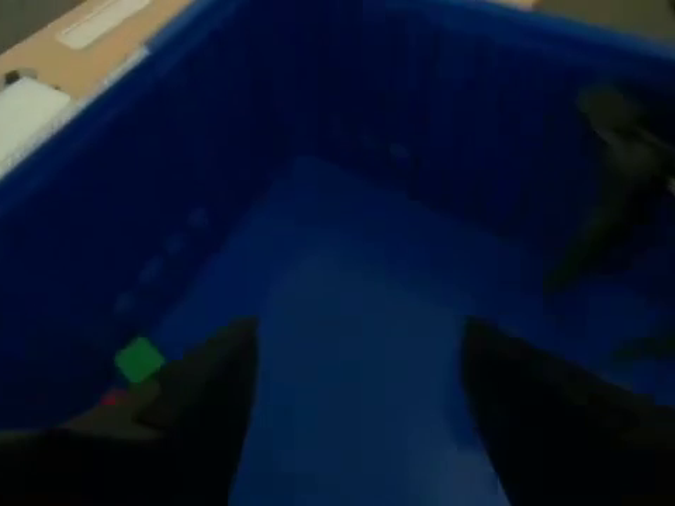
**Question:** Relative to where the hand is now, is the green block @ 138,360 left or right?
**Answer:** Left

**Question:** In gripper-forward terms, how far away is the green block @ 138,360 from the tips?
**Answer:** Around 21.9 cm

